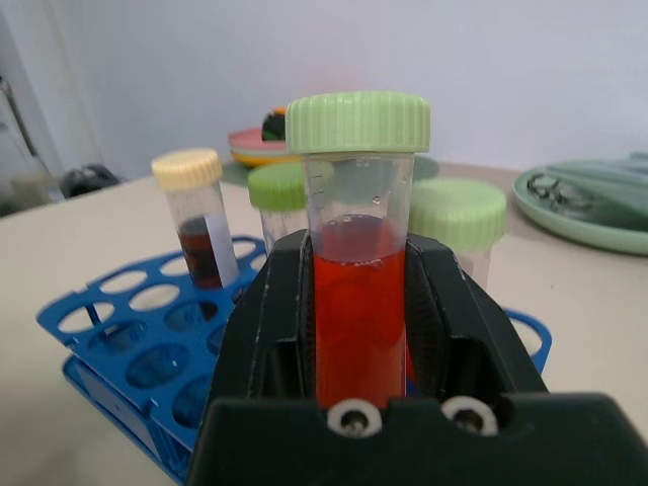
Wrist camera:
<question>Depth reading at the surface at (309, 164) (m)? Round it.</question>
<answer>0.09 m.</answer>
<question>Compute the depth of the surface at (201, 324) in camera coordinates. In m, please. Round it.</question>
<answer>0.19 m.</answer>
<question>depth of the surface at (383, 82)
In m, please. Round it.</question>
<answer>0.58 m.</answer>
